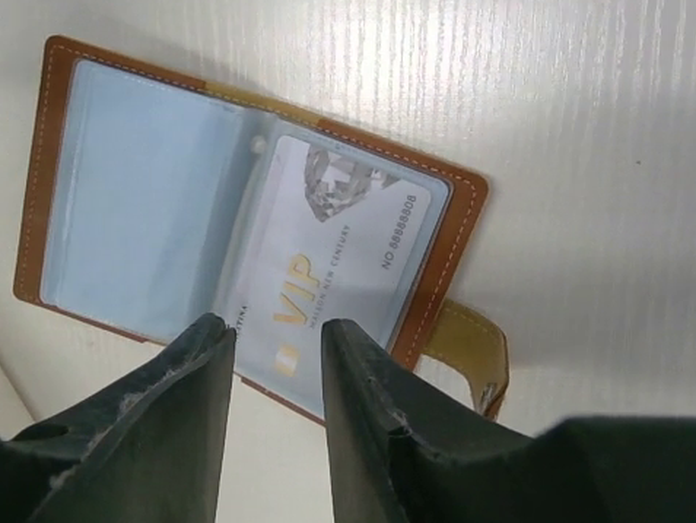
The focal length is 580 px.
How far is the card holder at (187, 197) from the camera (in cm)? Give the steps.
Real size ~ 17.3 cm
Opposite edges: (29, 170), (491, 324)
Size in pixels = sqrt((491 - 29)**2 + (324 - 170)**2) = 487 px
Distance from the camera = focal length * real size / size in pixels = 580 * 17.3 / 487 = 20.6 cm
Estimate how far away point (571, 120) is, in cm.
16.3
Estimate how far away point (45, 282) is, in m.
0.221
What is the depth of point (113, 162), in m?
0.204
